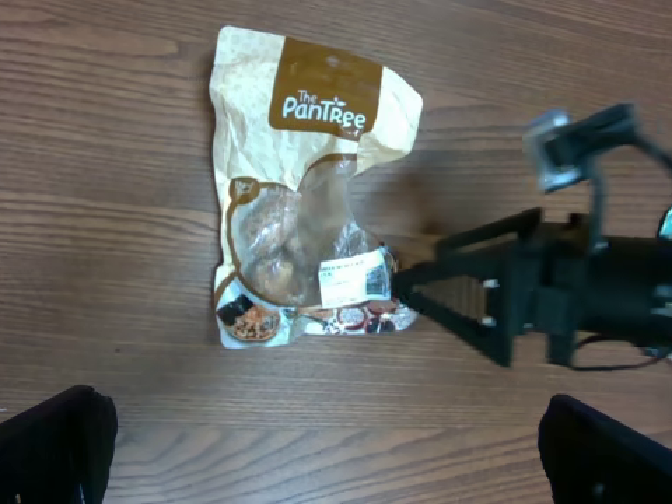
[request] What's the length of the vector from pixel (97, 298) to the pouch near (308, 184)? I need it in centimeters. A rough figure will do. Don't use digits.
[reply] Seventeen centimetres
[request] What's the length of the vector from pixel (84, 462) to the white label near (349, 277)? I need it in centimeters. A rough figure will do. Don't use digits.
[reply] Twenty-three centimetres
[request] What's the length of the vector from pixel (195, 352) to pixel (504, 284)? I need it in centimeters. A rough figure will do. Don't use digits.
[reply] Twenty-two centimetres
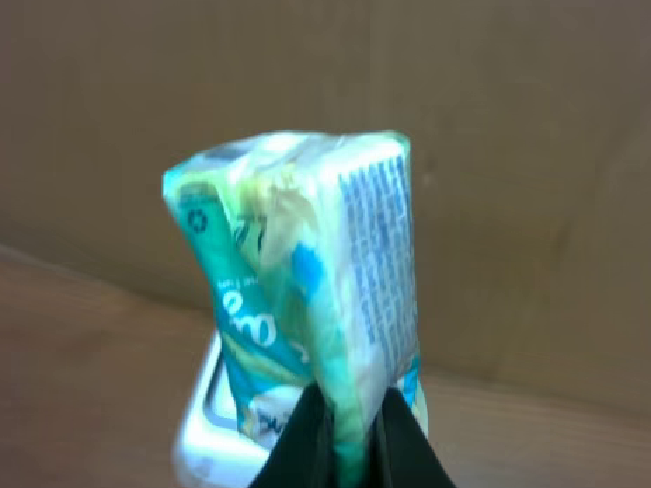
[request] What's the length of the vector from pixel (9, 442) to the white scanner near (202, 428)? I need it in centimeters. A rough figure will do. Don't use digits.
[reply] Eighteen centimetres
[request] What's the length of the vector from pixel (418, 72) to the held packet near (307, 286)? I need it in centimeters. A rough figure will do. Don't use digits.
[reply] Twenty-one centimetres
[request] What's the length of the vector from pixel (585, 253) to pixel (469, 142)? I need it in centimeters. A rough figure will do. Don't use digits.
[reply] Twelve centimetres
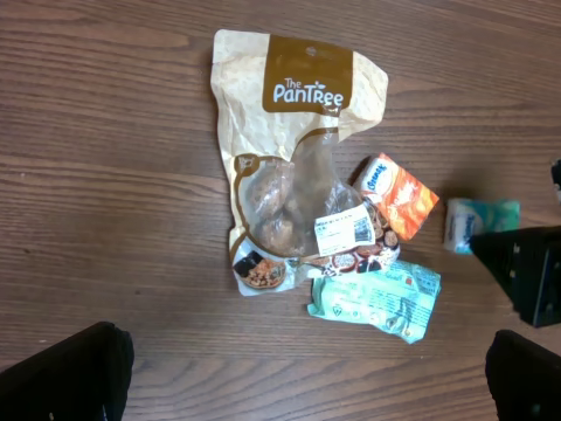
[request] What's the length of the vector from the orange packet near (399, 195) to the pack near (483, 222)? I need it in centimeters. A rough figure will do. Don't use digits.
[reply] Nine centimetres
[request] What's the length of the vector from the light-green packet near (375, 297) to the tan Pantree pouch near (293, 152)? I need it in centimeters. A rough figure will do. Don't use digits.
[reply] Fifteen centimetres
[request] What's the length of the vector from pixel (523, 250) to pixel (56, 124)? I need it in centimeters. A rough figure will do. Don't use digits.
[reply] Thirty-nine centimetres
